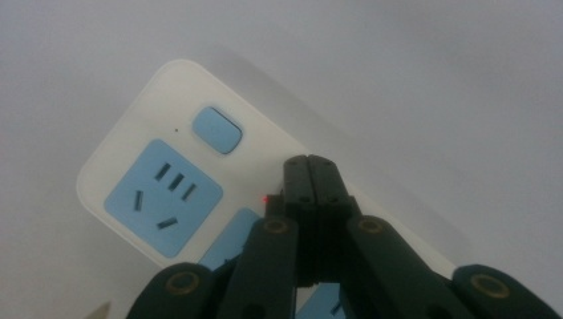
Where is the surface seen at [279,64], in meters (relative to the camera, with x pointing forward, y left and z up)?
(0.138, 0.001, 0.045)

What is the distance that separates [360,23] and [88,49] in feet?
0.43

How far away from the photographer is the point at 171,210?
4.23 inches

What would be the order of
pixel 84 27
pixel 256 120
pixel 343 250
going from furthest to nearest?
pixel 84 27, pixel 256 120, pixel 343 250

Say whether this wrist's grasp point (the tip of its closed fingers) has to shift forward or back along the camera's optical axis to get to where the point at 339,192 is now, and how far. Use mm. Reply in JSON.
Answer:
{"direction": "back", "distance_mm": 33}

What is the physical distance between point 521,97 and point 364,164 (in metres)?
0.08

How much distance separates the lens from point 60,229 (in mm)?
136

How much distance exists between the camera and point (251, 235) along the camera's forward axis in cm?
6.7

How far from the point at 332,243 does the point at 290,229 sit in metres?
0.01

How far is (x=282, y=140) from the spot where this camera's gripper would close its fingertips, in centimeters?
1.7

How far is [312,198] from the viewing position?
77mm

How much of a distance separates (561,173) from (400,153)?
81 millimetres

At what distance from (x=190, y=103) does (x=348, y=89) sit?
0.07 metres

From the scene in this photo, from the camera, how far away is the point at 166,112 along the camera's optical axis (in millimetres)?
105

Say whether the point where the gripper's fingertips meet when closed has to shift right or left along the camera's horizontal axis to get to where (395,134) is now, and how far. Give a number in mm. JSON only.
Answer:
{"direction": "right", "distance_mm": 46}

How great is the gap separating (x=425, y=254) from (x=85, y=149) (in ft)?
0.49

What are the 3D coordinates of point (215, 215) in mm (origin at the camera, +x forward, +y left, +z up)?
(107, 24, -21)

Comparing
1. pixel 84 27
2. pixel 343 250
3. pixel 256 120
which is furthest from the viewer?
pixel 84 27

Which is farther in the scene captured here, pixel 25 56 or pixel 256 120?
pixel 25 56

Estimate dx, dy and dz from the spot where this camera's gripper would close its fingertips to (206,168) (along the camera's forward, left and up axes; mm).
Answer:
(-6, 36, 3)

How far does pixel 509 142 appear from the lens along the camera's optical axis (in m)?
0.14

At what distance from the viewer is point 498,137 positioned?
14.1cm

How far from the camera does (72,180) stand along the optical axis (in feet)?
0.45

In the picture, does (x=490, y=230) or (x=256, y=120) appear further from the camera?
(x=490, y=230)

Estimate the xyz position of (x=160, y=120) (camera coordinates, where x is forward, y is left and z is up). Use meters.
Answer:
(0.106, 0.044, 0.014)

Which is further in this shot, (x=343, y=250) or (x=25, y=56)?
(x=25, y=56)

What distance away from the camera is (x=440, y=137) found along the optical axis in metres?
0.14
